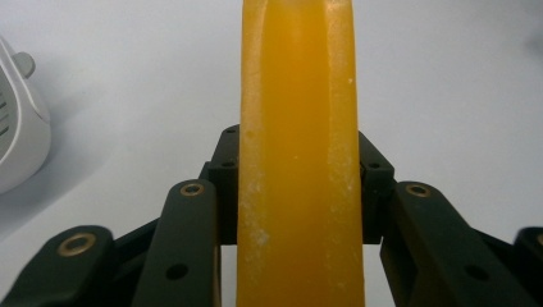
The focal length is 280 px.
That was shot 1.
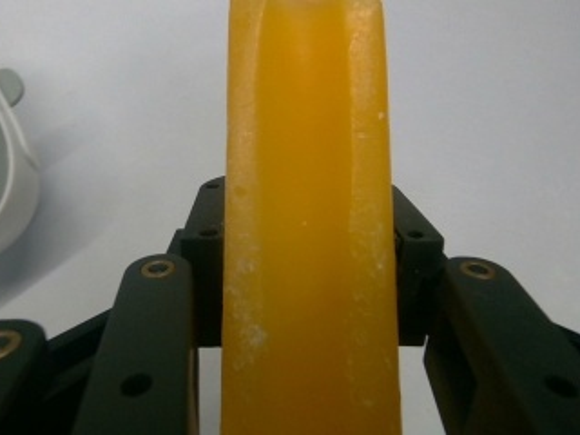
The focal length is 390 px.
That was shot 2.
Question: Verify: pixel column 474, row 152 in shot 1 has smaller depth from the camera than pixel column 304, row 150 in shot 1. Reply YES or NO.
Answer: NO

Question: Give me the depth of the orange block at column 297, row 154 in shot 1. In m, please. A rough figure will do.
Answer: 0.07 m

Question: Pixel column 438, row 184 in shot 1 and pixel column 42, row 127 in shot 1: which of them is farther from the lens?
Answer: pixel column 438, row 184 in shot 1

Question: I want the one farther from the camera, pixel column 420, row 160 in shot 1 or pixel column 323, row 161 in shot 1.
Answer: pixel column 420, row 160 in shot 1

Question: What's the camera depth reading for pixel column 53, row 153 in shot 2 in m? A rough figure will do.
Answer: 0.21 m

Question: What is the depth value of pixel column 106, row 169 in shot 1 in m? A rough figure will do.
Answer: 0.21 m

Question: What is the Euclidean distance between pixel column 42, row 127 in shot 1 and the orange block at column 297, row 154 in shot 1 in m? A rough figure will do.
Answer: 0.18 m

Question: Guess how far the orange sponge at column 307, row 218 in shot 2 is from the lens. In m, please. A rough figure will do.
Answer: 0.07 m

